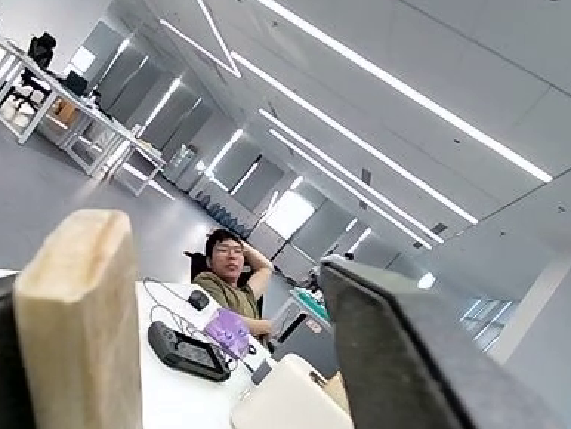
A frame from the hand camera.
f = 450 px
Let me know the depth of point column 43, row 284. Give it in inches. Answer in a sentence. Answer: In this image, the depth of point column 43, row 284 is roughly 2.3 in.
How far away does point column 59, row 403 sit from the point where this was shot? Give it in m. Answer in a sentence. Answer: The distance between the lens and point column 59, row 403 is 0.062 m.
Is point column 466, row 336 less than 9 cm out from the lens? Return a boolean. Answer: True
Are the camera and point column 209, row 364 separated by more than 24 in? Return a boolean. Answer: True
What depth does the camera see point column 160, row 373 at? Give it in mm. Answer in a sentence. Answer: In camera coordinates, point column 160, row 373 has a depth of 697 mm.
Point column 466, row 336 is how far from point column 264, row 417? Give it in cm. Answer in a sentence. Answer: From point column 264, row 417 to point column 466, row 336 it is 72.9 cm.
